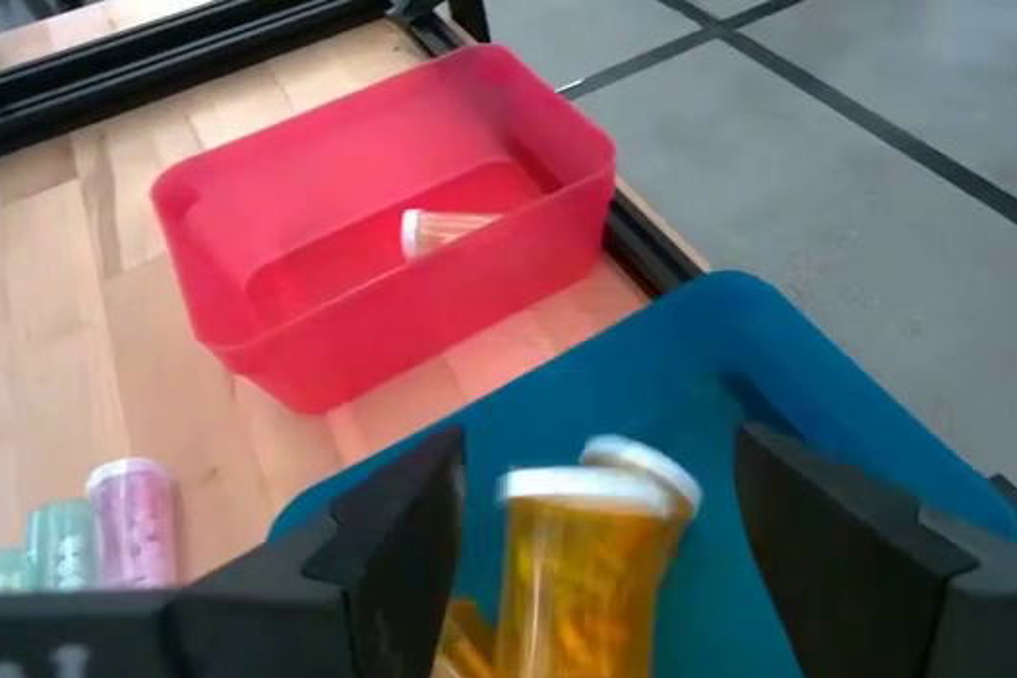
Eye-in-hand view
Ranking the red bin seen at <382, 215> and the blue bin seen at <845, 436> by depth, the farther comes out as the red bin.
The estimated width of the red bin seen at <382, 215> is 18.4 centimeters.
